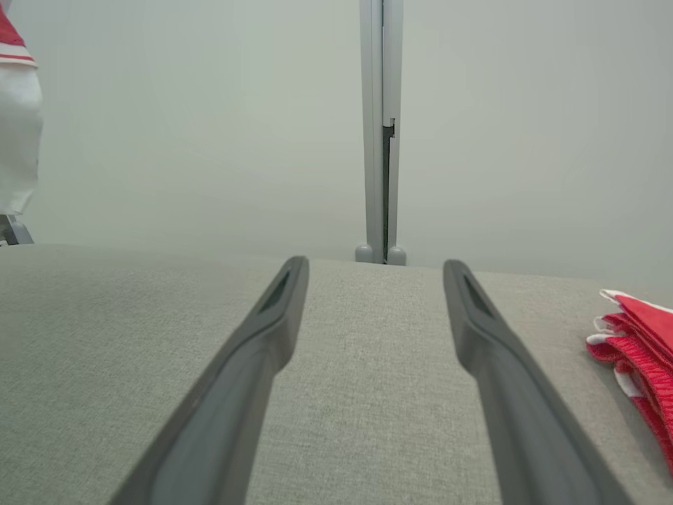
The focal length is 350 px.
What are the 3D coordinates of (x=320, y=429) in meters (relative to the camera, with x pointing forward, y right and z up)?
(0.230, -0.010, -0.117)

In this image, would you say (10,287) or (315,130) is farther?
(315,130)

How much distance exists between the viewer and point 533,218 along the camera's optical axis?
59.5 cm

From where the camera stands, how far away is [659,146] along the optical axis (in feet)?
1.578

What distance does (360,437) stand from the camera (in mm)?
222

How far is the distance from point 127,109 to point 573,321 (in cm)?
85.4

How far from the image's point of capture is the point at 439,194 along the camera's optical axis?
2.067 ft

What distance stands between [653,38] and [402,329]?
1.851ft

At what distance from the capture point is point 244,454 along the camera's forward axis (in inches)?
2.59

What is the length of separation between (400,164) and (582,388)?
0.477 m

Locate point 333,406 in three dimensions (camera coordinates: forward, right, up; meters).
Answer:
(0.244, -0.002, -0.108)

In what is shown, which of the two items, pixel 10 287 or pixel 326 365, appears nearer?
pixel 326 365

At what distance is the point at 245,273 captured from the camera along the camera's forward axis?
1.413 feet

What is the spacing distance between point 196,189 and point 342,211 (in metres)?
0.324

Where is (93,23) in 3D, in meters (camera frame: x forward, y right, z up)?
(0.669, -0.452, 0.427)

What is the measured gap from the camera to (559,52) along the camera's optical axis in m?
0.472

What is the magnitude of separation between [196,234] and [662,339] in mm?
838

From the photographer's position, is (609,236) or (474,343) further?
(609,236)

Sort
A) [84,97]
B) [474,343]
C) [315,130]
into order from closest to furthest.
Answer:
[474,343]
[315,130]
[84,97]

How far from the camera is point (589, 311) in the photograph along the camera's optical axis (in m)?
0.318

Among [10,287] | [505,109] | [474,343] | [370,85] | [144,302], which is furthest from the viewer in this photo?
[370,85]

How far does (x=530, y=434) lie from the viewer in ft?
0.186

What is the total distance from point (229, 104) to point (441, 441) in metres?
0.659
